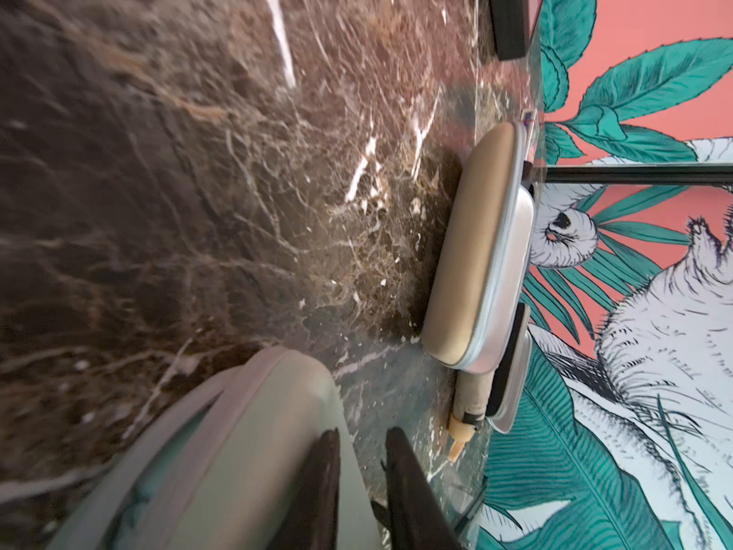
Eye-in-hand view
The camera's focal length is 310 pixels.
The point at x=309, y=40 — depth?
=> 12.1 cm
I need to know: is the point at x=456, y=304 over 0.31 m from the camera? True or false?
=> False
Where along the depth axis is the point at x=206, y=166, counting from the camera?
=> 9.6 cm
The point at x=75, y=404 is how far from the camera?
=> 7.9 cm
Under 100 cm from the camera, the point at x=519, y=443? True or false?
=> True
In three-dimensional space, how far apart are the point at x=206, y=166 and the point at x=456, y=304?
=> 17.3 cm
